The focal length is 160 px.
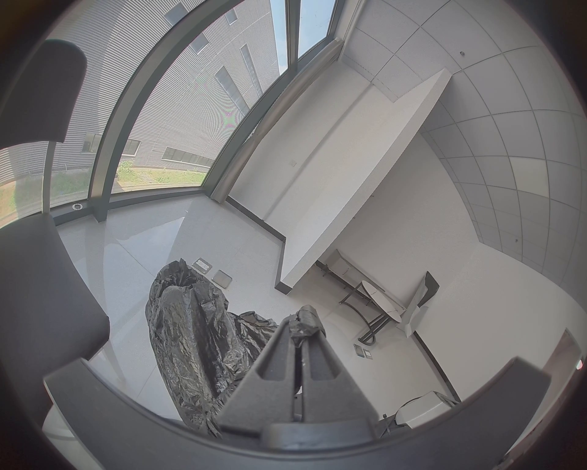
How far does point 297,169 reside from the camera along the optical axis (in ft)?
7.035

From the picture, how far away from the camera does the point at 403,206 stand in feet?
6.850

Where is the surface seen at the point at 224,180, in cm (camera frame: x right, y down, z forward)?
(-88.1, -71.6, 189.9)

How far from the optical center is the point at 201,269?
3.168ft

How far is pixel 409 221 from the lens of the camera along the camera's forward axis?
212.3cm

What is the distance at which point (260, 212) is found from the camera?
2338mm

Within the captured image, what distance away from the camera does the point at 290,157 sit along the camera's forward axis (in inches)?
82.56

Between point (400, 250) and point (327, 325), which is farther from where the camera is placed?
point (400, 250)

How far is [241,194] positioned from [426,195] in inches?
113.76

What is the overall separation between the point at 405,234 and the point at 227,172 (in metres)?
2.739

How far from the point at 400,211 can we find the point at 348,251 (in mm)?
1023

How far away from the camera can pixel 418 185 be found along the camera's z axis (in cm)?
198.9

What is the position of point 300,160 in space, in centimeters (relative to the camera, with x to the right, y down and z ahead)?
(12.1, -107.1, 210.6)

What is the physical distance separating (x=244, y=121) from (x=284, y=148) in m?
0.654

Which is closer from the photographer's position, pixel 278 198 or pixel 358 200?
pixel 358 200

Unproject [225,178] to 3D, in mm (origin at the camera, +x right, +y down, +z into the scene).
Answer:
(-861, -744, 1887)

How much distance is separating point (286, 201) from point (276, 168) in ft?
1.623

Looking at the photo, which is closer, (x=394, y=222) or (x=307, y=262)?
(x=307, y=262)

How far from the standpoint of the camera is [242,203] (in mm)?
2290

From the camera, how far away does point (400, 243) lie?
2214 mm

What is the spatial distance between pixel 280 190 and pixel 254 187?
1.244 ft
